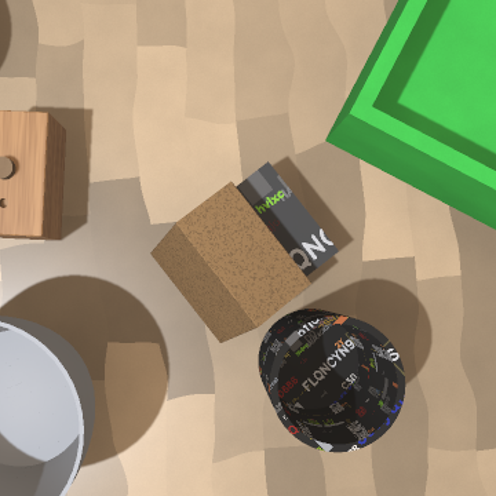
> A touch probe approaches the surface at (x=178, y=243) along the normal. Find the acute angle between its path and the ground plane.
~17°
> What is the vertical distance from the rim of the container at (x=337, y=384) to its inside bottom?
~0.10 metres
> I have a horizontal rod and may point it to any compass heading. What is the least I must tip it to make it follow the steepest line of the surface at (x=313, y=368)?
~0°
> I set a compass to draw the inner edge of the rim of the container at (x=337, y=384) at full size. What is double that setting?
~0.05 metres
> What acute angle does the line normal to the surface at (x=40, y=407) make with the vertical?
~0°
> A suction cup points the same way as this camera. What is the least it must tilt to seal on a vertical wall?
~87°
